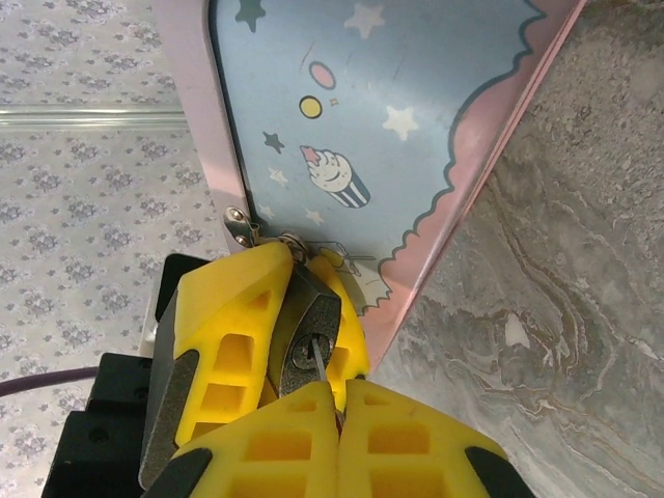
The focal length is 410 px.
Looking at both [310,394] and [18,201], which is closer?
[310,394]

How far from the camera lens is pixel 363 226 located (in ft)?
0.332

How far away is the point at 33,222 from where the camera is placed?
0.745 metres

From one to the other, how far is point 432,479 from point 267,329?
0.063 m

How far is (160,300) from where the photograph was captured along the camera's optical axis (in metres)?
0.185

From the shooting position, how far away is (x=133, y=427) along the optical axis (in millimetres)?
137

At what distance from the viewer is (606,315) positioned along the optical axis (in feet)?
0.492

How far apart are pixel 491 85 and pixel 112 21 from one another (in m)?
0.674

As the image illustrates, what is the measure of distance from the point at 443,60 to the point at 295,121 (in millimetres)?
35

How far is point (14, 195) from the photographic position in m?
0.749

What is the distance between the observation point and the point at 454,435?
0.217ft

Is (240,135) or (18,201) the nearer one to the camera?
(240,135)

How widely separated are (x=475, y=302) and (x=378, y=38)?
8.45 inches

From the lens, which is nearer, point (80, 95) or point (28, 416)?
point (28, 416)

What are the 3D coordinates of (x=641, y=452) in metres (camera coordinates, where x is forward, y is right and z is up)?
(0.138, 0.106, -0.070)

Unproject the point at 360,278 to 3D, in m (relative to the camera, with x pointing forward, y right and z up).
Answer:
(0.119, 0.008, -0.008)

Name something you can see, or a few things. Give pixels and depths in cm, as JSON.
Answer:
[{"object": "padlock", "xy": [304, 311], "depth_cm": 10.6}, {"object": "pastel blue cartoon tin", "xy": [353, 125], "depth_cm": 8.0}, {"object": "key", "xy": [321, 363], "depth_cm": 10.6}]

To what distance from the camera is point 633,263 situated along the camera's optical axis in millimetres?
137
